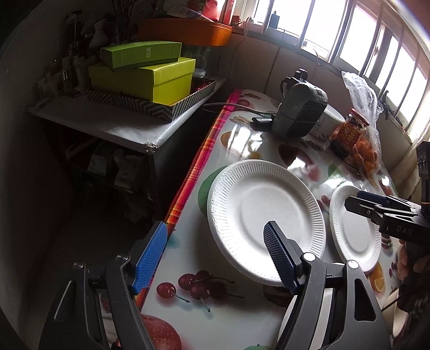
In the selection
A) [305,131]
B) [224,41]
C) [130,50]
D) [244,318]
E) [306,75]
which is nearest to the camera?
[244,318]

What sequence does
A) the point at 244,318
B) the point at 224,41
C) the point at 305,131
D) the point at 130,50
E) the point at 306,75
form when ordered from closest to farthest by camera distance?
the point at 244,318 < the point at 130,50 < the point at 306,75 < the point at 305,131 < the point at 224,41

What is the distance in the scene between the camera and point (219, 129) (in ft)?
1.002

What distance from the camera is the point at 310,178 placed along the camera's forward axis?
0.271 metres

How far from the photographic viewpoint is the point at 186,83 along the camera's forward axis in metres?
0.351

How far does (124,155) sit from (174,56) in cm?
36.1

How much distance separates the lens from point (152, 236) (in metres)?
0.093

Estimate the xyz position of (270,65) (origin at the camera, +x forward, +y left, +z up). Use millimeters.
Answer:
(478, -211, 427)

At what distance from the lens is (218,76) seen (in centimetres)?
55.4

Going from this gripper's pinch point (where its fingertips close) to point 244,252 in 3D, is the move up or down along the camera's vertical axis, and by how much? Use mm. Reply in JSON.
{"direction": "down", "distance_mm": 39}

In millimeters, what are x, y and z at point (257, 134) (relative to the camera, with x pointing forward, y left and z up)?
(319, -90, 94)

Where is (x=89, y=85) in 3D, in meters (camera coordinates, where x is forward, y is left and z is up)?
(0.327, 0.370, 0.282)

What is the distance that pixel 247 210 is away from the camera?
19.8cm

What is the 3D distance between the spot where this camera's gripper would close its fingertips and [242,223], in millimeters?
64

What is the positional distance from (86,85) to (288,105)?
1.819 ft

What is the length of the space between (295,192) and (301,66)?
1.731 feet

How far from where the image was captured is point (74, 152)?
1.636ft

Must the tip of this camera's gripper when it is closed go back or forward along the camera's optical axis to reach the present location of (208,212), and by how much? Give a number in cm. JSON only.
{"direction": "forward", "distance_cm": 3.9}

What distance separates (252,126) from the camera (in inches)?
13.06

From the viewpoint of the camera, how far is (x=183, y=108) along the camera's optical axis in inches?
12.68

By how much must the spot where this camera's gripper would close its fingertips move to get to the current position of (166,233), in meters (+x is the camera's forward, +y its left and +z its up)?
(-0.018, 0.034, -0.004)

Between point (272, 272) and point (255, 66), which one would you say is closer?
point (272, 272)

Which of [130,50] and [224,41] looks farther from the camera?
[224,41]

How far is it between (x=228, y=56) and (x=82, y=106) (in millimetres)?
522

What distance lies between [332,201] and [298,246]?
20.1 cm

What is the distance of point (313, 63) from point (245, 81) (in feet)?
0.942
